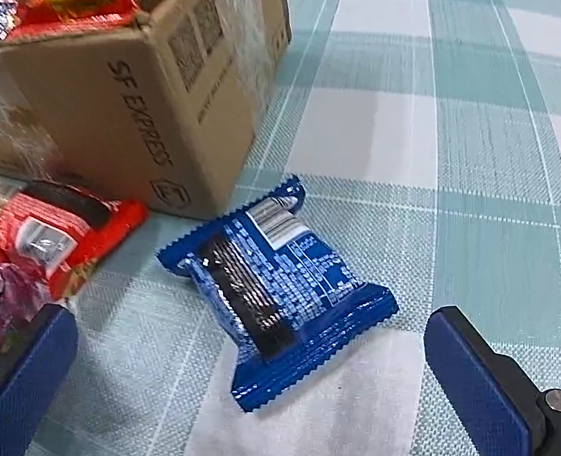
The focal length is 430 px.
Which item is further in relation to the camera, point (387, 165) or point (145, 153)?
point (387, 165)

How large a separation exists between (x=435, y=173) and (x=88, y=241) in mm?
169

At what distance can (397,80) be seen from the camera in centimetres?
24.9

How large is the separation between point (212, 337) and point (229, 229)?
0.146 ft

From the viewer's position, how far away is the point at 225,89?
6.99 inches

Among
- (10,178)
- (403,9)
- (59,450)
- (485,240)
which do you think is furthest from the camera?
(403,9)

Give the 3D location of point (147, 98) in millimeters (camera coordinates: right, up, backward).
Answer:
(-46, 45, -137)

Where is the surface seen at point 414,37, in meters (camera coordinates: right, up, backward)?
(0.101, 0.138, -0.279)

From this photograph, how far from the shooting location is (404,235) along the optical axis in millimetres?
182

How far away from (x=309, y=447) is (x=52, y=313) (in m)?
0.10

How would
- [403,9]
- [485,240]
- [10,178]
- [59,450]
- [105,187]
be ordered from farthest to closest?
1. [403,9]
2. [10,178]
3. [105,187]
4. [485,240]
5. [59,450]

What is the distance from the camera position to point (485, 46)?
26.4 centimetres

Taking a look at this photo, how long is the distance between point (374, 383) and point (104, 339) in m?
0.11

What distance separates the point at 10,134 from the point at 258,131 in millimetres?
138

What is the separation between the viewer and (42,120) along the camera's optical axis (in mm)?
168

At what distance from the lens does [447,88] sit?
0.787 ft

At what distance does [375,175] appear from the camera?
0.672 feet

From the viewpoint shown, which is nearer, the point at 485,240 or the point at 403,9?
the point at 485,240

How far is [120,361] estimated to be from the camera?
0.16m

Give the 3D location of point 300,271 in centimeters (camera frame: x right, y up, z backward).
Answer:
(0.7, -1.5, -14.7)

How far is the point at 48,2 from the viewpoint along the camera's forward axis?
0.13m

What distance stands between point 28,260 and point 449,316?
0.562 feet

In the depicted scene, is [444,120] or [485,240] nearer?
[485,240]
